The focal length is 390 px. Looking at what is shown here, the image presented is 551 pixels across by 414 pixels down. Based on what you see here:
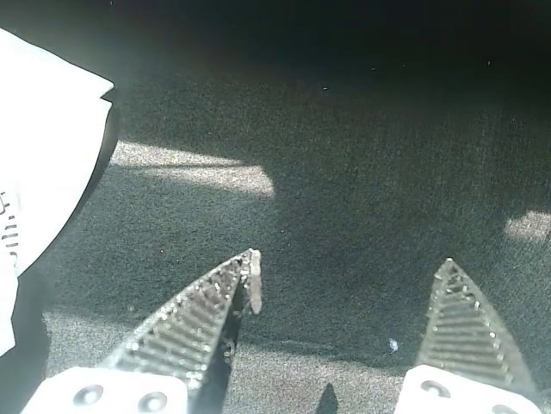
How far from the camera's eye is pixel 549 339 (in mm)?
259

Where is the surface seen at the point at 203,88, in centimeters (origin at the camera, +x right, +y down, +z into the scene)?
(-5.1, -8.4, 29.2)

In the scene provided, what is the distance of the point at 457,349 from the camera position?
0.284 ft

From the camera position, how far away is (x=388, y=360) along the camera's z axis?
26.2 cm

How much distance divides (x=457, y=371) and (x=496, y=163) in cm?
23.6

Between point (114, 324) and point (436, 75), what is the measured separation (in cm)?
28.9

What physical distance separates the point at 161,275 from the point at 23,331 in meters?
0.105

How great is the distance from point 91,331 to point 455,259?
0.839ft

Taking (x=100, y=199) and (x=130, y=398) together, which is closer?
(x=130, y=398)

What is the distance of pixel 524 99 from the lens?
0.280 m

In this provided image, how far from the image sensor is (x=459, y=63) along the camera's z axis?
0.936ft

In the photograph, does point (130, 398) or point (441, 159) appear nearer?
point (130, 398)

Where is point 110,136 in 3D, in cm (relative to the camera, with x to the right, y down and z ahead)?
(-11.9, -4.8, 29.1)

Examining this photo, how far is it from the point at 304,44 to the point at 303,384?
241 mm

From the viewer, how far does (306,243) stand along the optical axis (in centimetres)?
27.4

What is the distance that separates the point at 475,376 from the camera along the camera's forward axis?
0.258 ft

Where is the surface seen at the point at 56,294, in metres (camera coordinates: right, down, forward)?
(-0.152, 0.065, 0.277)

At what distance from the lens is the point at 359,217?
0.901 feet

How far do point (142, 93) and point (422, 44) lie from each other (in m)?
0.210

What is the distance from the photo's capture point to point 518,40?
0.284 m

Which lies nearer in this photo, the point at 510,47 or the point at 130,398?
the point at 130,398
